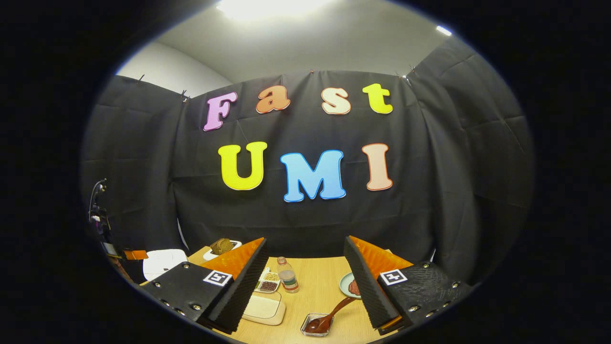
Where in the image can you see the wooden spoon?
(331, 313)

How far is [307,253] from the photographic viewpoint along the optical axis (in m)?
0.803

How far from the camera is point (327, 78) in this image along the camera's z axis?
867mm

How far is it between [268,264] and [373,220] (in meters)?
0.628

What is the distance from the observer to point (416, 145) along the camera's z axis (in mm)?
736

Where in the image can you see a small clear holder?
[315, 325]

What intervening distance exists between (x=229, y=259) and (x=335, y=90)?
42.08 inches

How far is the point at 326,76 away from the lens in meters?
0.870

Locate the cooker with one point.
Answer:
(163, 260)

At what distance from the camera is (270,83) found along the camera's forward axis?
0.889 m

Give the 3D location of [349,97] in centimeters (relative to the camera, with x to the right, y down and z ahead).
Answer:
(27.8, -57.0, 84.1)

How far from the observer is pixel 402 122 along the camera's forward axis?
2.535 feet

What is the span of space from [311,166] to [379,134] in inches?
18.25

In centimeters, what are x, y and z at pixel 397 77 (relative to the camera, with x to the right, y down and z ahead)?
(71.3, -86.3, 79.1)

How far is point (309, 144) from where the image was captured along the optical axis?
0.844 metres

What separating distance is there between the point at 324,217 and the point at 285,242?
293 mm

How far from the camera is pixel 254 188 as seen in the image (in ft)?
2.773
